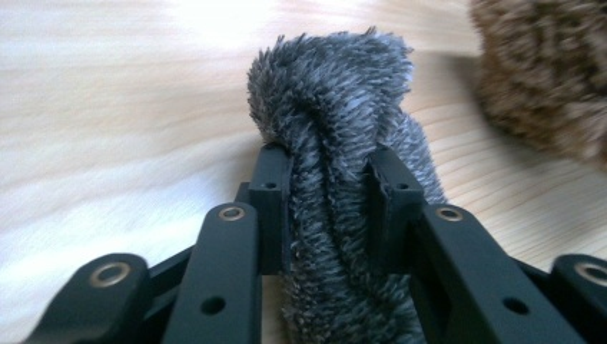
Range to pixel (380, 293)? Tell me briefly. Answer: The depth is 8.9 cm.
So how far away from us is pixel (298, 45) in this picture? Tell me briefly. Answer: The camera is 9.7 cm from pixel (298, 45).
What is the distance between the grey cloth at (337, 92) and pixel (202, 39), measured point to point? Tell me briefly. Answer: They're about 11.1 cm apart.
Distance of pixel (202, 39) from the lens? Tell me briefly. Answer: Looks like 16.9 cm.
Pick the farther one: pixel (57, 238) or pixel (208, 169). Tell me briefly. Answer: Pixel (208, 169) sits farther back.
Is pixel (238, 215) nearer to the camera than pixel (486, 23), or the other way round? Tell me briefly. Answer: Pixel (238, 215) is the nearer one.
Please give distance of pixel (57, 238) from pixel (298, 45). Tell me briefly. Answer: Looks like 10.7 cm.
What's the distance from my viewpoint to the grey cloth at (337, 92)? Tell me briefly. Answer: 9.3 cm from the camera.
